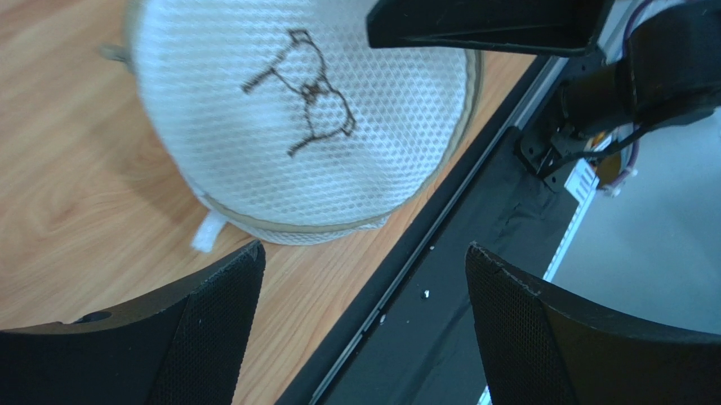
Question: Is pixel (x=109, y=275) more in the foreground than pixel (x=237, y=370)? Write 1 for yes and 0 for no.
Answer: 0

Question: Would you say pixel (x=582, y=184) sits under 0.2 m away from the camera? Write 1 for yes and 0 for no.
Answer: 0

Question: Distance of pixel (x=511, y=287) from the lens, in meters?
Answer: 0.102 m.

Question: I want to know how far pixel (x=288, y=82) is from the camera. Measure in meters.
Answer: 0.168 m.

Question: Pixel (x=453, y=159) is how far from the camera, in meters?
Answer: 0.328 m.

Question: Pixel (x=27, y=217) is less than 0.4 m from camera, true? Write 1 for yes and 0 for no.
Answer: 1

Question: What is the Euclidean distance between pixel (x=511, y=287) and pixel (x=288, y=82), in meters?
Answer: 0.128 m.

